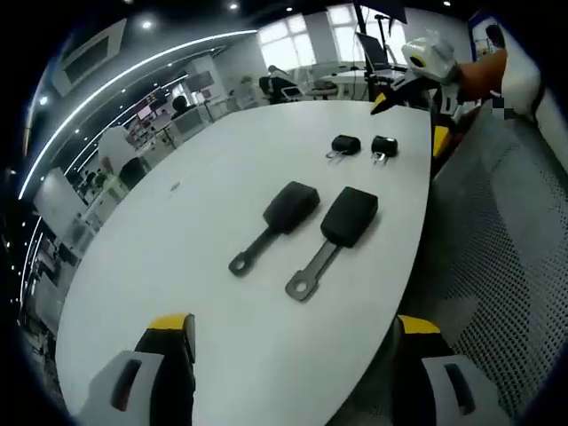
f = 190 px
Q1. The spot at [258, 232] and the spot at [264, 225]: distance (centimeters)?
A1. 1.2 cm

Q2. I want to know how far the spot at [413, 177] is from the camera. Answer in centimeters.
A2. 25.9 cm

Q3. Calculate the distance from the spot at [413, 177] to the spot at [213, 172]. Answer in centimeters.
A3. 42.6 cm

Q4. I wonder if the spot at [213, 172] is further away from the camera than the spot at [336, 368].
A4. yes

